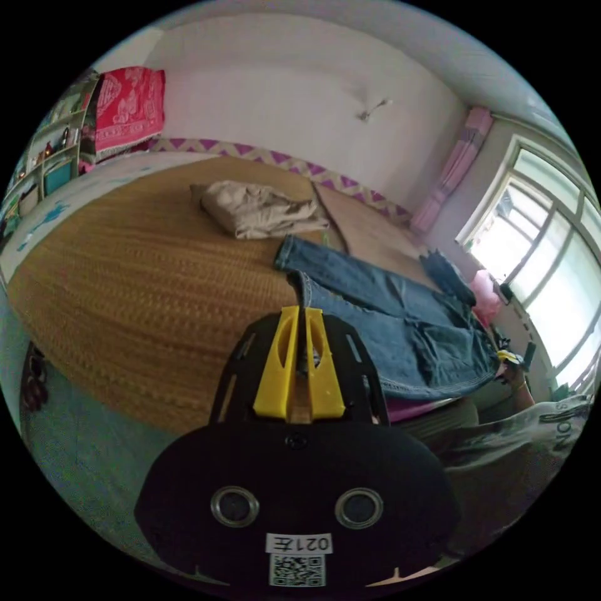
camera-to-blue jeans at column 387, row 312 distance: 0.47 m
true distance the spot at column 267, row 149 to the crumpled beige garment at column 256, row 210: 1.67 m
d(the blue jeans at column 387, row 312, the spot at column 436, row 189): 2.23 m
